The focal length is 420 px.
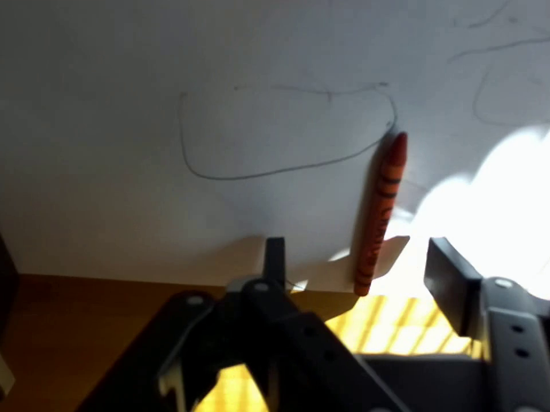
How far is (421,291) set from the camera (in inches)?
7.76

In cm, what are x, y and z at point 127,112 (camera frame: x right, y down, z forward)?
(-4.6, -2.9, 13.2)

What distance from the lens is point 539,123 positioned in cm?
13.8

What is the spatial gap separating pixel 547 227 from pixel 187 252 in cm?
14.9

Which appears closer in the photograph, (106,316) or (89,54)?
(89,54)

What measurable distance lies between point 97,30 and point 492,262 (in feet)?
0.579

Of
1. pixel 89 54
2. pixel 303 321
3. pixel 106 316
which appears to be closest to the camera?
pixel 303 321

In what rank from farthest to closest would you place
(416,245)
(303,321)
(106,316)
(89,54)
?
1. (106,316)
2. (416,245)
3. (89,54)
4. (303,321)

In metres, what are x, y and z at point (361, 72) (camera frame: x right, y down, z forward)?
(0.026, -0.039, 0.124)

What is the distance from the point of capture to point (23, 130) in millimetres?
135

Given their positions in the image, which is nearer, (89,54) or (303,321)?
(303,321)

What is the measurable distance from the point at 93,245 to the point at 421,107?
0.134 m

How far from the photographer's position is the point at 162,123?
0.442ft

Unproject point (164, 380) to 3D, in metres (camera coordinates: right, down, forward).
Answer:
(-0.023, 0.036, 0.087)

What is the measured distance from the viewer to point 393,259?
0.181 meters

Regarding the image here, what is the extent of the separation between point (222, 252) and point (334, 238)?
47 millimetres

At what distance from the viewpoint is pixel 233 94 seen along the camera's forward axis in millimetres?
128

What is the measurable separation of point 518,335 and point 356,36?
0.086 meters

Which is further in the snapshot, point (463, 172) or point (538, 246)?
point (538, 246)

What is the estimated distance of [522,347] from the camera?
88 millimetres

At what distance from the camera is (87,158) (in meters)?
0.143

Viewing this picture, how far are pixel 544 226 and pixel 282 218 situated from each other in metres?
0.107

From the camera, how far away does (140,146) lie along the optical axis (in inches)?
5.52
